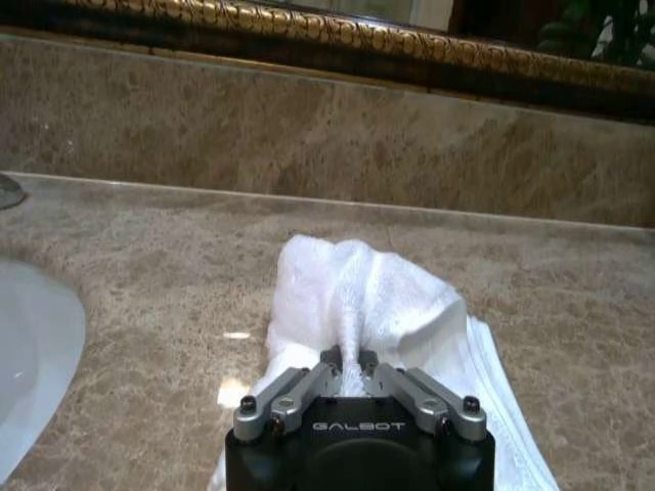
In this picture, how far from the camera is the spot at x=542, y=224? Use mm.

499

How far away does the spot at x=421, y=265 sit from the point where this was shot? Use mm.

373

I'd like the distance from the camera to the spot at x=221, y=177. Use mm.

440

Ranking the spot at x=565, y=264 and the spot at x=43, y=432 by distance from the camera, which comes out farther?

spot at x=565, y=264

Depth reading at the spot at x=274, y=186? Use mm.

452

Estimate how far from the lens the spot at x=468, y=80 is. Use mm.

428

How long would a straight line from the spot at x=468, y=80 to the spot at x=43, y=432 be? Use mm.

482

If you measured straight from the spot at x=542, y=224 to the spot at x=421, y=265 with a ruler, what would you get? Use mm.

256

